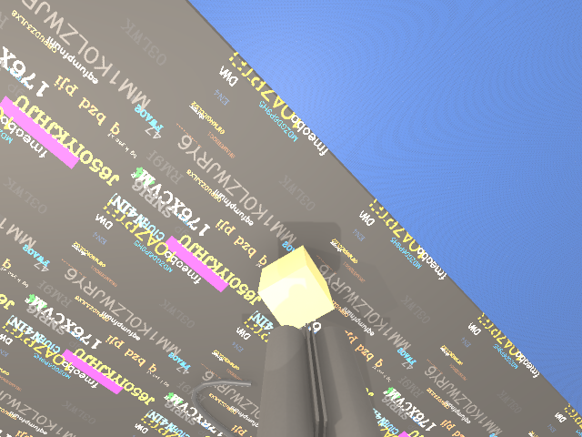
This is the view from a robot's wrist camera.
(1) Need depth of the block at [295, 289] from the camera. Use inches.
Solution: 8.6 in.
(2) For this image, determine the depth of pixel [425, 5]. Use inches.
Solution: 40.3 in.
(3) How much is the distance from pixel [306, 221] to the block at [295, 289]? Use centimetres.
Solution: 6.4 cm.
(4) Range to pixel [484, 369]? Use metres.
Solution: 0.296 m.
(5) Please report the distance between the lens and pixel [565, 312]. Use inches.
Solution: 53.6 in.
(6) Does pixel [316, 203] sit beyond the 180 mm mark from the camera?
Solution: Yes.
